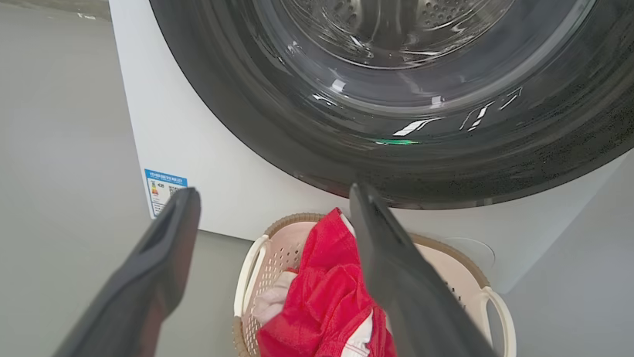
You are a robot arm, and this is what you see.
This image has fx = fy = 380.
Depth comparison of the point at (511, 253) and the point at (337, 317): the farther is the point at (511, 253).
From the camera's viewpoint, the closer of the point at (233, 140) and the point at (449, 152) is the point at (449, 152).
The straight-line distance between the point at (403, 198) and the point at (511, 253) is 0.24 meters.
Going straight from the point at (449, 152) to the point at (337, 317) covers 0.23 meters.
Relative to the camera, the point at (231, 118) sits at a depth of 0.44 meters.
The distance between the lens and the point at (276, 103) is 0.42 meters.
The estimated depth of the point at (403, 198) from the camera is 0.45 meters.
